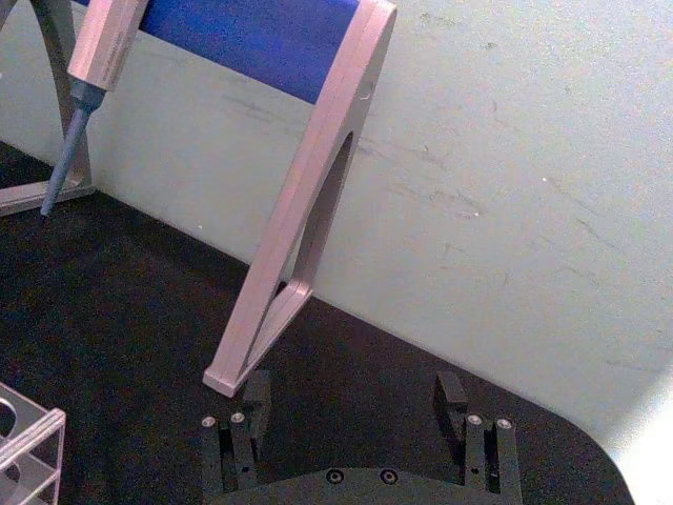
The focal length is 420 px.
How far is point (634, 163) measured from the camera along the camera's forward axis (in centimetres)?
33.6

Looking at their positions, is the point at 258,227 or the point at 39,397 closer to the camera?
the point at 39,397

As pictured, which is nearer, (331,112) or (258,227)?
(331,112)

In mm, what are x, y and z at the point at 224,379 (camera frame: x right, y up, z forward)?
(-78, -91, 296)

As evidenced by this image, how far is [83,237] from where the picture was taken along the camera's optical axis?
0.398 meters

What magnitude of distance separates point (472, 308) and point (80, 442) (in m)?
0.340

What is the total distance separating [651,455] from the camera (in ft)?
1.361

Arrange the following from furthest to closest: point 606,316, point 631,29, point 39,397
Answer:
point 606,316 → point 631,29 → point 39,397

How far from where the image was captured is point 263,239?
27.5 cm

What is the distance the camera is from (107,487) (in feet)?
0.730

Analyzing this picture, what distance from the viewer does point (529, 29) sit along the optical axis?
1.062 feet

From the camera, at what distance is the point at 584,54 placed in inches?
12.58

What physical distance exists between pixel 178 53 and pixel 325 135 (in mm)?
252

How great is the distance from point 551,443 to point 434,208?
0.244m

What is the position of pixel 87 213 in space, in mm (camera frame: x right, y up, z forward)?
(-262, 42, 437)

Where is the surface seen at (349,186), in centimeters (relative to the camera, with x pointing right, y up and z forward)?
(1.5, 6.5, 40.6)

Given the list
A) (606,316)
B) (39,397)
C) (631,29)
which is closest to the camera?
(39,397)

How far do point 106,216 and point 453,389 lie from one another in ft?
1.393

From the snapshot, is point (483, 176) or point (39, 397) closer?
point (39, 397)

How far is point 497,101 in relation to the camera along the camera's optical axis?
0.347m

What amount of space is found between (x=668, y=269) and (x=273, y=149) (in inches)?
14.79

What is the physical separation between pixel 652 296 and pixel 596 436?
16.1cm

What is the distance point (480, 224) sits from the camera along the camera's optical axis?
38.5cm
